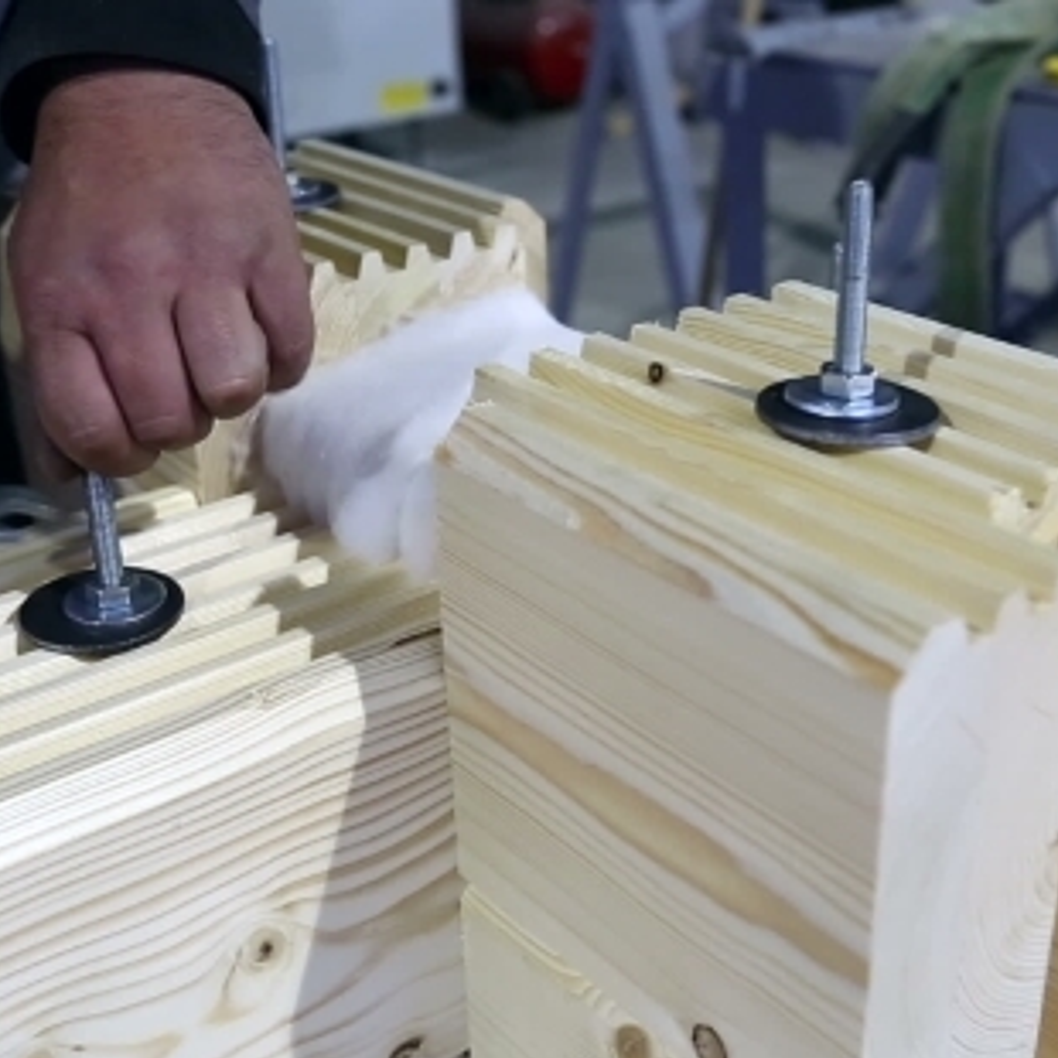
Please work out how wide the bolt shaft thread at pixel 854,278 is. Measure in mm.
9
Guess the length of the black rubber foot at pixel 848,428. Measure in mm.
66
